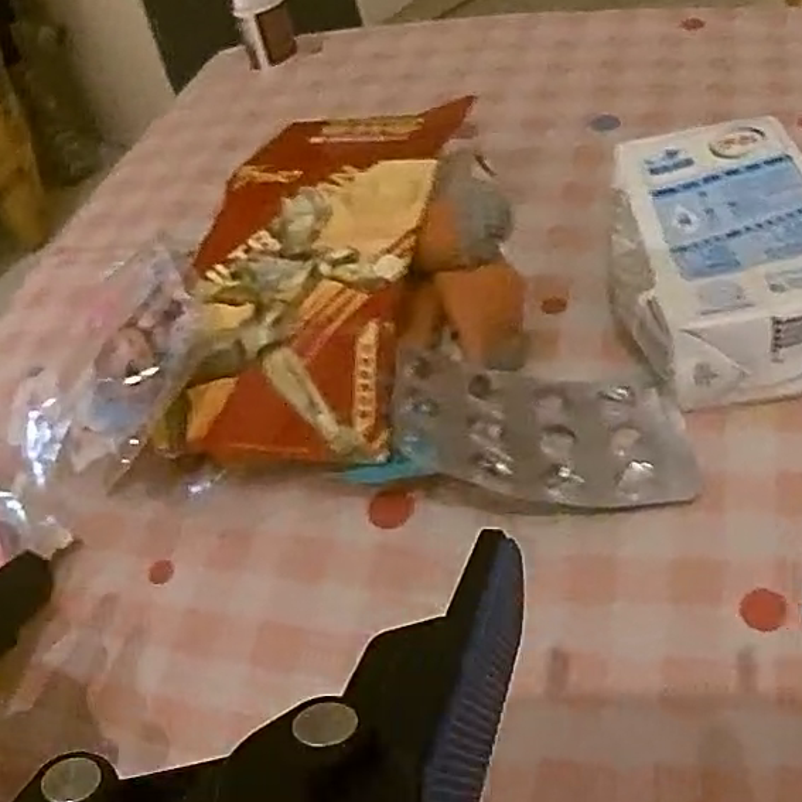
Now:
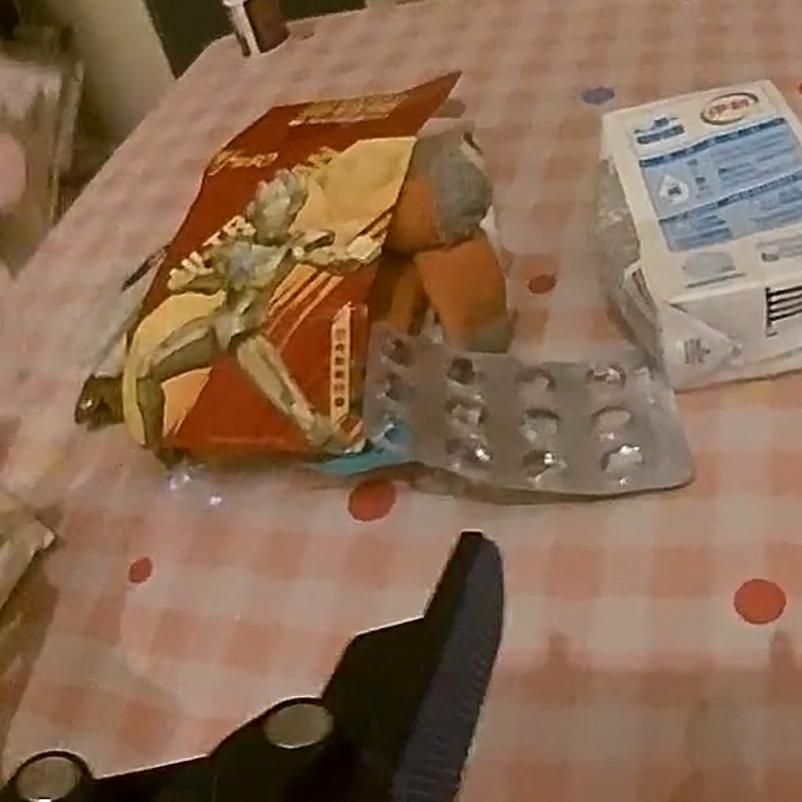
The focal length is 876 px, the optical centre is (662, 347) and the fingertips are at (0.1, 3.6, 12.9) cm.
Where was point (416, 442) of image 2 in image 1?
[441, 454]
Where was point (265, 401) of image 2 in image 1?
[290, 410]
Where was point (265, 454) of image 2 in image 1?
[289, 462]
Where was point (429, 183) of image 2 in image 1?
[451, 206]
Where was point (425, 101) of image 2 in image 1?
[442, 123]
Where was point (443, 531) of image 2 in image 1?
[461, 538]
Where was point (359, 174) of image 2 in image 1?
[383, 194]
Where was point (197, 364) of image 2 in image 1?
[224, 373]
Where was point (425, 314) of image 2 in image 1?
[443, 331]
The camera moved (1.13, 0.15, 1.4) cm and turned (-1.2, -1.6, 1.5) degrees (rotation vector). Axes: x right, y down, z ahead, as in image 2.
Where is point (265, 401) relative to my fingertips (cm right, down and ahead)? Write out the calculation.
Same point in image 1: (290, 410)
Lens distortion: too large to triangulate
Depth by eye ≈ 23.3 cm
Right of the camera ≈ -11.4 cm
Down from the camera ≈ 1.6 cm
Offset = (right, down, depth) - fingertips = (-11.4, 1.6, 23.3) - (0.1, 3.6, 12.9) = (-11.5, -2.0, 10.4) cm
Would the fingertips close on that exact spot? no
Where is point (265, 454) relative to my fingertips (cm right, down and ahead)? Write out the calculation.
Same point in image 1: (289, 462)
Lens distortion: too large to triangulate
Depth by eye ≈ 23.9 cm
Right of the camera ≈ -11.8 cm
Down from the camera ≈ 3.2 cm
Offset = (right, down, depth) - fingertips = (-11.8, 3.2, 23.9) - (0.1, 3.6, 12.9) = (-11.9, -0.4, 11.0) cm
Would the fingertips close on that exact spot? no
